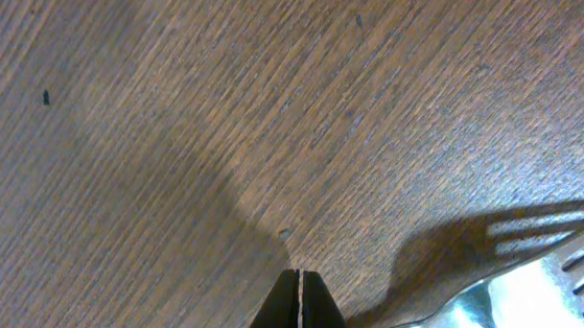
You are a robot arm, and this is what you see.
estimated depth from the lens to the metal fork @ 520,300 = 9.6 centimetres
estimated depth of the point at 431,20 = 9.5 centimetres
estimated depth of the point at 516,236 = 9.8 centimetres
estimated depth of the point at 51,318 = 11.6 centimetres
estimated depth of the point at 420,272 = 10.2 centimetres
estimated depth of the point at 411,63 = 9.7 centimetres
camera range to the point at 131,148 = 10.7 centimetres
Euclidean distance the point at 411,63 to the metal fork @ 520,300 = 7.6 centimetres
